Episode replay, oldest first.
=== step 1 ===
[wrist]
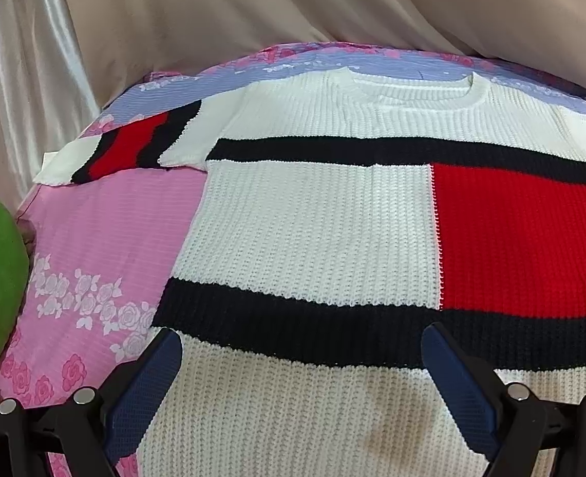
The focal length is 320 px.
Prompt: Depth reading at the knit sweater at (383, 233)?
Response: Approx. 25.4cm

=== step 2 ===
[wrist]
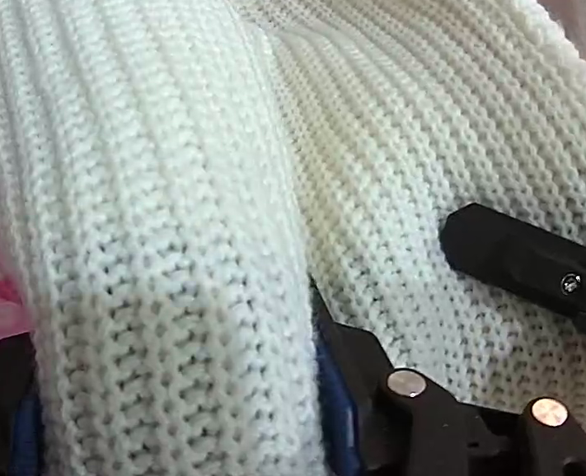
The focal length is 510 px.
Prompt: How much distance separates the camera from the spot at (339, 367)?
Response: Approx. 9.2cm

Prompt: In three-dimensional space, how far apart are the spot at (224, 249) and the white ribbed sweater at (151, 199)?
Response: Approx. 1.5cm

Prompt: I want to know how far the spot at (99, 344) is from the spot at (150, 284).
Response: Approx. 1.4cm

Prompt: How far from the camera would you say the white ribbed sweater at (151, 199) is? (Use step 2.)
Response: Approx. 8.5cm

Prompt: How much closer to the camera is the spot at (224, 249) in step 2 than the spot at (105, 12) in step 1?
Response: 32.3cm

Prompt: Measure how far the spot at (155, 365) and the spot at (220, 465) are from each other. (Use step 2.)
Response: Approx. 2.1cm

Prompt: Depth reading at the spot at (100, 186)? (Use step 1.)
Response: Approx. 36.9cm

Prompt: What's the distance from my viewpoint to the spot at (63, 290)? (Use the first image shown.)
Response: Approx. 27.9cm

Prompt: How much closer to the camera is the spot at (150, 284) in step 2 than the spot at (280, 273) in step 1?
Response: 16.1cm

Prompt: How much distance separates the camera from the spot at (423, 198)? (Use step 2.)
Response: Approx. 13.5cm

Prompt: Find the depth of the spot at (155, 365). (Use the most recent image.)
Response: Approx. 7.9cm

